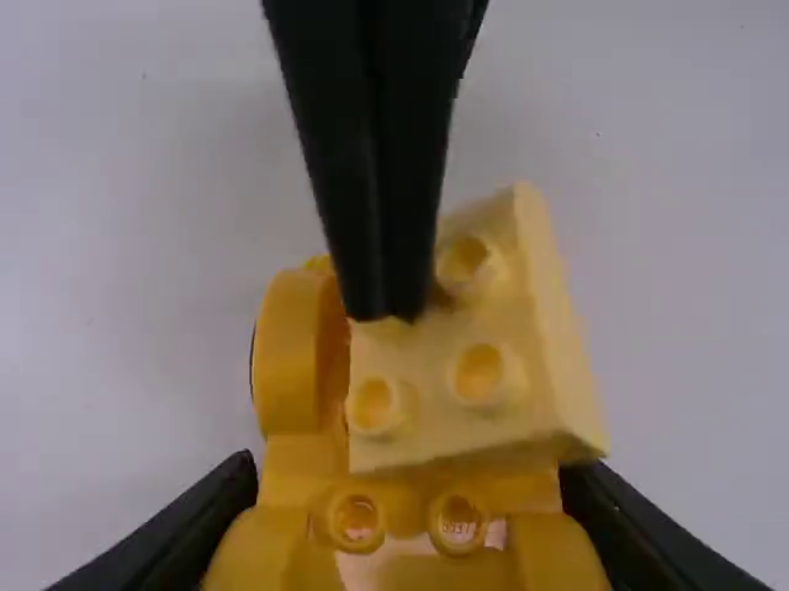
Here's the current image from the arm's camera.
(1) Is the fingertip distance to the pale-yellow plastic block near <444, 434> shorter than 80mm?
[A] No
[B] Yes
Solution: [B]
